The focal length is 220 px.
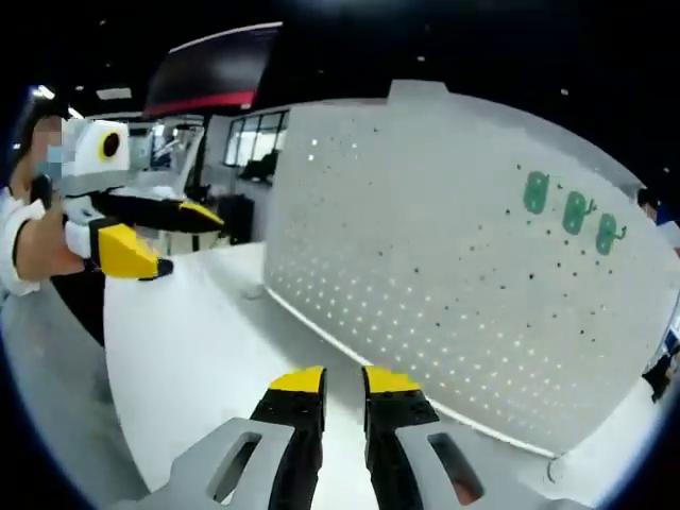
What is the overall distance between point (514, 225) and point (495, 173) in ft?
0.186

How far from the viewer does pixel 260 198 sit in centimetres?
236.5

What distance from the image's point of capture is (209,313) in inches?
13.42

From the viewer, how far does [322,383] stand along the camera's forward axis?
0.286 ft

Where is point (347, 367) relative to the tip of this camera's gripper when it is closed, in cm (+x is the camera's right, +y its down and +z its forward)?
(-0.5, 10.5, 19.3)

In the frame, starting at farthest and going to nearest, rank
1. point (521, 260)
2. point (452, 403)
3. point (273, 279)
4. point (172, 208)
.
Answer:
1. point (273, 279)
2. point (452, 403)
3. point (521, 260)
4. point (172, 208)

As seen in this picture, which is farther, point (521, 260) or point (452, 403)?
point (452, 403)

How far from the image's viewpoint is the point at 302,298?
1.277 feet

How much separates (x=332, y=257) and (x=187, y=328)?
0.265 meters

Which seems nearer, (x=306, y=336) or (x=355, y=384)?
(x=355, y=384)

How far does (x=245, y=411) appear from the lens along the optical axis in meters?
0.205

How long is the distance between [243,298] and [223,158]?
212.87 inches

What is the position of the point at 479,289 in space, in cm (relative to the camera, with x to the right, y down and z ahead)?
(14.8, 2.9, 21.3)

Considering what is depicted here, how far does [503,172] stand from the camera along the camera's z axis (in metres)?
0.175

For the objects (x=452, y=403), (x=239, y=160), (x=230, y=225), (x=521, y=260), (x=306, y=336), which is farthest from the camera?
(x=239, y=160)

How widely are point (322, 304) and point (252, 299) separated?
0.159m

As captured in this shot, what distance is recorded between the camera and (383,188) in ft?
0.862

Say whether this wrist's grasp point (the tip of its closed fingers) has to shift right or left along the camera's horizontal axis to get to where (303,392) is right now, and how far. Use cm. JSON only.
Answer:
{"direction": "left", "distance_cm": 2.7}

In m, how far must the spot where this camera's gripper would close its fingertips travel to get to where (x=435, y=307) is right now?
0.155

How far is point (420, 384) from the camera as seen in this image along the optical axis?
276 millimetres

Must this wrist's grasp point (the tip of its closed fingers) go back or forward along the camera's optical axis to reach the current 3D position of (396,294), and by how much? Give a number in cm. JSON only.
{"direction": "forward", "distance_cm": 15.0}

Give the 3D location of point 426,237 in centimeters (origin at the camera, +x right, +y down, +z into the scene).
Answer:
(9.3, -2.8, 24.2)

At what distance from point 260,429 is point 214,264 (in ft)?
1.780

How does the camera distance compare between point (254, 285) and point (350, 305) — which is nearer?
point (350, 305)

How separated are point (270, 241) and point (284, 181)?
0.121 metres

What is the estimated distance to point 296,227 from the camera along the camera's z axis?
0.366 metres

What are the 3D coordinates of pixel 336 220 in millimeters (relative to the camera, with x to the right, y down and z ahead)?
(-11, -59, 315)
